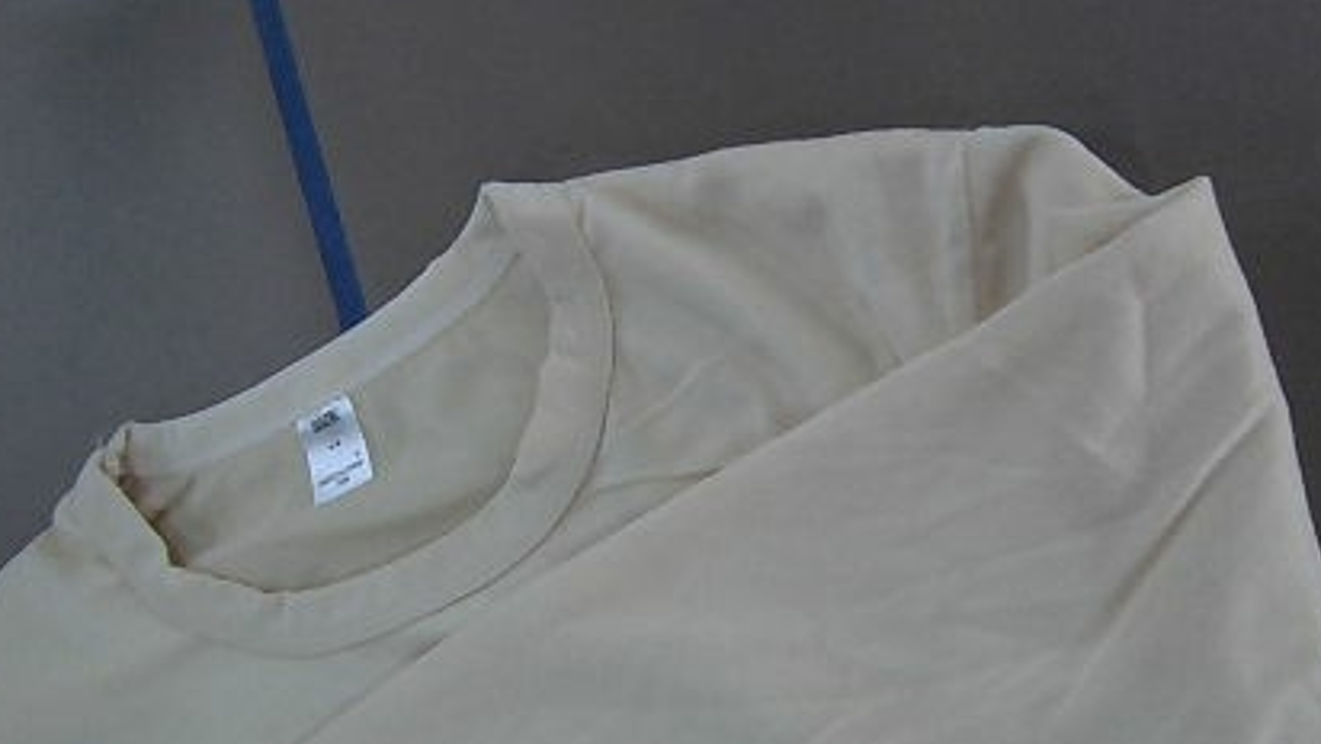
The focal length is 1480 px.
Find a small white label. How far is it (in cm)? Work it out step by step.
Position in the image: (338, 463)
Opposite edges: (323, 404), (345, 491)
Size in pixels = sqrt((345 - 323)**2 + (491 - 404)**2) = 90 px
Real size ~ 2.5 cm
Depth = focal length * real size / size in pixels = 1480 * 2.5 / 90 = 41.1 cm
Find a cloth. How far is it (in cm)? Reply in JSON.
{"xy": [803, 671], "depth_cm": 32.9}
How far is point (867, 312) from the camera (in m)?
0.334
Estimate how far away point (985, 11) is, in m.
0.334
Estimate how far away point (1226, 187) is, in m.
0.308
